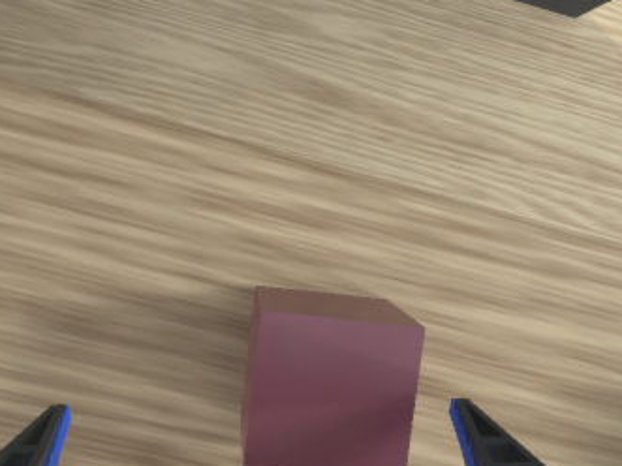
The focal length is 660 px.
Out of the block at pixel x=329, y=388 and point x=540, y=70, the one further from the camera is point x=540, y=70.
A straight line from point x=248, y=123 to the block at pixel x=329, y=388 would be 0.767m long.
Point x=6, y=419 sits 0.166m from the camera.
Point x=248, y=123 is at a depth of 0.879m.
The depth at point x=121, y=23 is 0.850m.
The actual distance between point x=540, y=70 and point x=121, y=23 is close to 0.570m.
The distance between the lens and point x=166, y=23 is 0.857m.
